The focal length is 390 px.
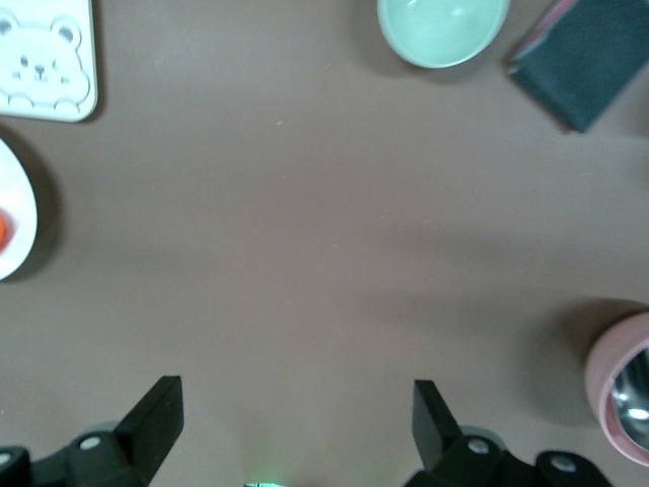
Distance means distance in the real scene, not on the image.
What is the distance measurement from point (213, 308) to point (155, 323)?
0.088m

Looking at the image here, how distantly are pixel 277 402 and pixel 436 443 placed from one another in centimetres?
50.1

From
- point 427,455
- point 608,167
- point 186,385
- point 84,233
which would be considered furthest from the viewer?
point 186,385

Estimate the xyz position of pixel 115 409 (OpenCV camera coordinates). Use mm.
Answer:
(-324, 251, 595)

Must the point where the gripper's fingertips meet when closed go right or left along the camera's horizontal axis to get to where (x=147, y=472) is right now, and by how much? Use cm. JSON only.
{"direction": "left", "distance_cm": 4.5}

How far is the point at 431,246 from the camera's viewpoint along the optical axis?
497mm

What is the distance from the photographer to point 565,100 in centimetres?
42.4

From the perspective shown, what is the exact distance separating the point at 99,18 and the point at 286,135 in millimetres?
246

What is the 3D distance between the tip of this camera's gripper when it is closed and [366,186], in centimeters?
34.7

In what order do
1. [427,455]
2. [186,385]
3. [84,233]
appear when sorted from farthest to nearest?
1. [186,385]
2. [84,233]
3. [427,455]

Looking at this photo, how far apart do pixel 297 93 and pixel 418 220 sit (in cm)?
21.0

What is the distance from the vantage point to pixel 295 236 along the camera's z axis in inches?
19.78

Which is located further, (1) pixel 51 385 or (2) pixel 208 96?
(1) pixel 51 385

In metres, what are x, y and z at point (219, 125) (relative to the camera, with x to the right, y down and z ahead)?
(-0.128, -0.143, 0.468)

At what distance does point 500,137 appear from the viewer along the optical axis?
1.495 ft

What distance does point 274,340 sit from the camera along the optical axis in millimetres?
546

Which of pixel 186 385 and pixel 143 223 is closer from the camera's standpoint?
pixel 143 223

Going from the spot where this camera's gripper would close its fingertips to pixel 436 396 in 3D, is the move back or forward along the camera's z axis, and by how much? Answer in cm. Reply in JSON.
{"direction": "back", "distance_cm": 3.0}

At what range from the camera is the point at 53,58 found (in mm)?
452

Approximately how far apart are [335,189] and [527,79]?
243 millimetres

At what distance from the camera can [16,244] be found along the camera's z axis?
502 mm

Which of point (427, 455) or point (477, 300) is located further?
point (477, 300)

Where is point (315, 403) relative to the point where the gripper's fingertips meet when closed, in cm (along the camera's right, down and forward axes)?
(-0.6, 17.2, 40.9)

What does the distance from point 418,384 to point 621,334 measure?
0.450 m

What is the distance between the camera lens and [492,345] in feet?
1.744

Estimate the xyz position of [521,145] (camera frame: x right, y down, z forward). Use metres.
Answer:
(0.228, -0.116, 0.456)

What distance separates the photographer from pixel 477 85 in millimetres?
441
